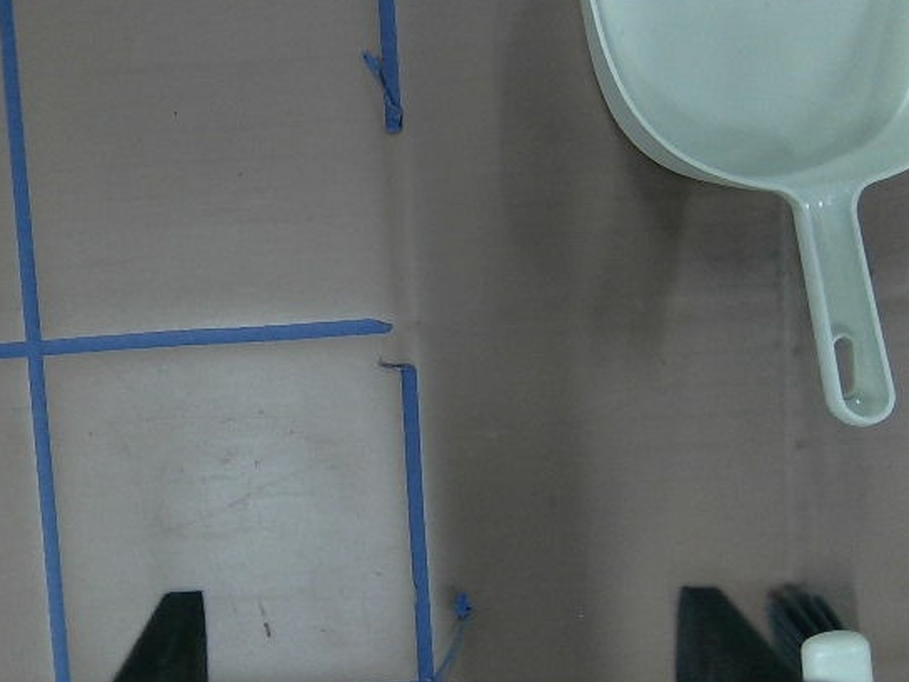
Relative to the camera, the white dustpan sits at a depth of 480 mm.
In the photo, the white dustpan is found to the right of the gripper.
In the camera picture, the vertical way to aim at the white dustpan is up.
